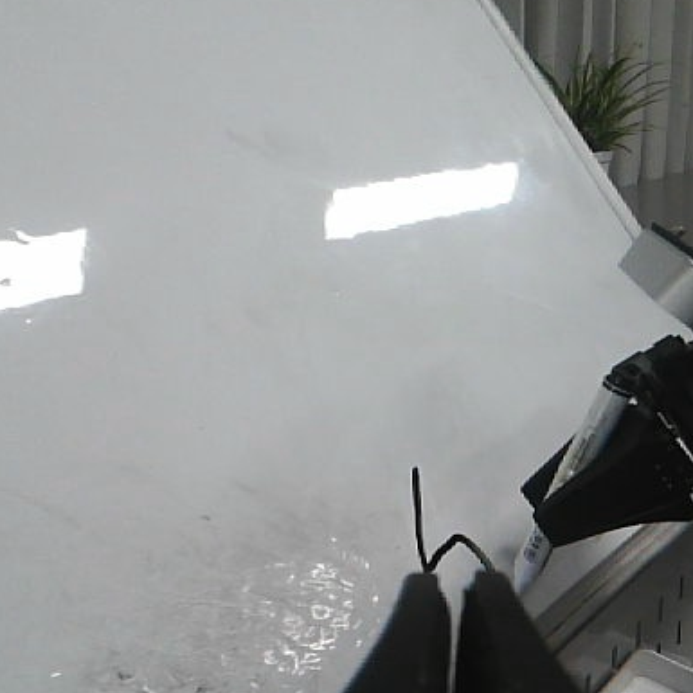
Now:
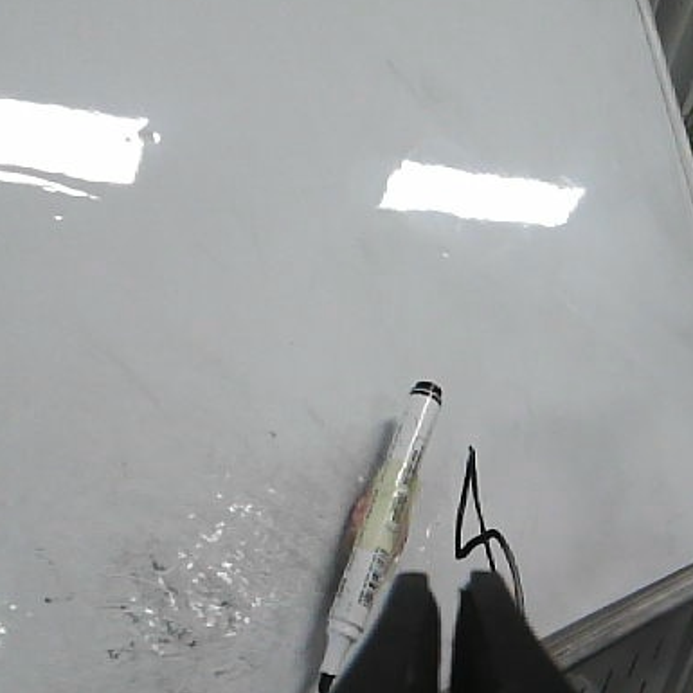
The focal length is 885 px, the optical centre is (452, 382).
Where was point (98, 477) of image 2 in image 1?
[41, 613]
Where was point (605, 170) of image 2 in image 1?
[480, 159]
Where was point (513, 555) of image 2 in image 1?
[483, 551]
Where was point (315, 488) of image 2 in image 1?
[264, 554]
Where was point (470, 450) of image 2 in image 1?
[414, 470]
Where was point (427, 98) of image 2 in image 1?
[277, 153]
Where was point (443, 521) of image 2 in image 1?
[403, 543]
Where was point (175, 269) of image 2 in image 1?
[65, 397]
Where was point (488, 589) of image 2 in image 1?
on the gripper
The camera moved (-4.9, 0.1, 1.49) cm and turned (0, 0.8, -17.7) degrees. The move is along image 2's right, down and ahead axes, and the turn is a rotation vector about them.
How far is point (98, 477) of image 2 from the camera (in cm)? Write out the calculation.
Same point in image 1: (41, 613)
Lens distortion: small
Without the rotation = (41, 613) rotated by (0, -0.8, 17.7) degrees = (-25, 476)
Parallax in x = -25 - 98 = -123 px
Pixels from centre = -25 - 452 = -477 px
Depth = (focal length * move right - pixels from centre * move ahead) / parallax = (885 * (-4.9) - (-477) * 1.49) / (-123) = (-4336.5 - (-710.73)) / (-123) = -3625.77 / (-123) = 29.5 cm
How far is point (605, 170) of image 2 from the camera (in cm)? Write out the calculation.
Same point in image 1: (480, 159)
Lens distortion: small
Without the rotation = (480, 159) rotated by (0, -0.8, 17.7) degrees = (534, 176)
Parallax in x = 534 - 605 = -71 px
Pixels from centre = 534 - 452 = 82 px
Depth = (focal length * move right - pixels from centre * move ahead) / parallax = (885 * (-4.9) - 82 * 1.49) / (-71) = (-4336.5 - 122.18) / (-71) = -4458.68 / (-71) = 62.8 cm
